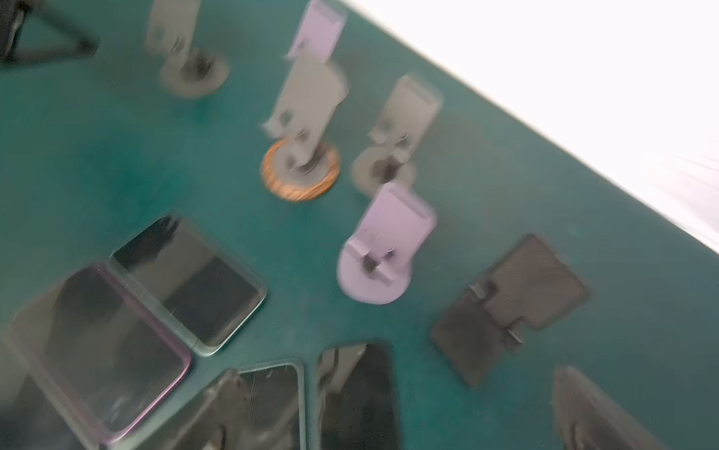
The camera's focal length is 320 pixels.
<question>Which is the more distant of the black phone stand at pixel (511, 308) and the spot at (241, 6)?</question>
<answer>the spot at (241, 6)</answer>
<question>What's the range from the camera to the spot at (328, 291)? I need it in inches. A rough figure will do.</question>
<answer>14 inches</answer>
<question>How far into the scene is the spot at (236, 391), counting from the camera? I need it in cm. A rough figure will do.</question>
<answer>10 centimetres</answer>
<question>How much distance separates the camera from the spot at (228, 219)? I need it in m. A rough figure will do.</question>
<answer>0.39 metres</answer>
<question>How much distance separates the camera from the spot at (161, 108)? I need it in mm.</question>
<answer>449 millimetres</answer>
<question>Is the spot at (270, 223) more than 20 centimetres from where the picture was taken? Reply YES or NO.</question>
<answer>YES</answer>
